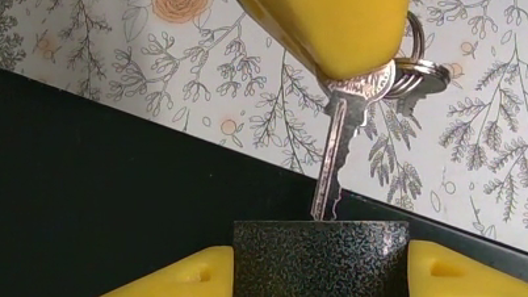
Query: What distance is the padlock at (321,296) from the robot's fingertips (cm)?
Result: 1.0 centimetres
